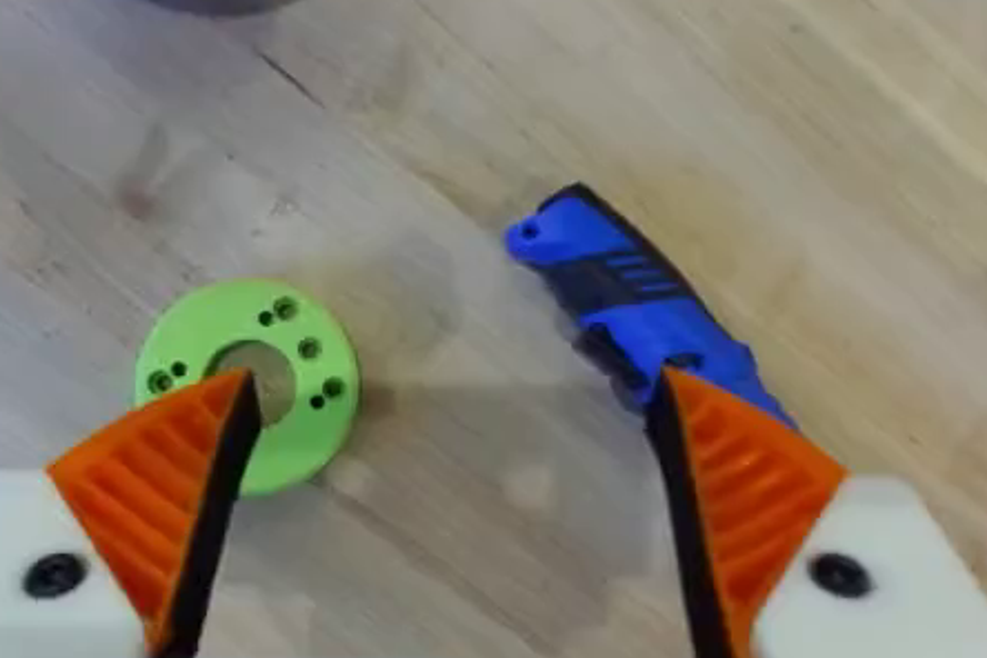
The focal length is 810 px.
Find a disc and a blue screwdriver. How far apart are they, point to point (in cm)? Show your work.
Disc: at (212, 323), depth ≈ 32.8 cm
Blue screwdriver: at (647, 321), depth ≈ 34.1 cm
Difference in the image plane ≈ 17.9 cm
Depth difference = 34.1 - 32.8 = 1.3 cm
Distance = √(difference in the image plane² + depth difference²) = √(17.9² + 1.3²) = 17.9 cm
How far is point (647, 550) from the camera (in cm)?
37.4
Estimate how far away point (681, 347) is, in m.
0.341
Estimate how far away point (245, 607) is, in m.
0.344
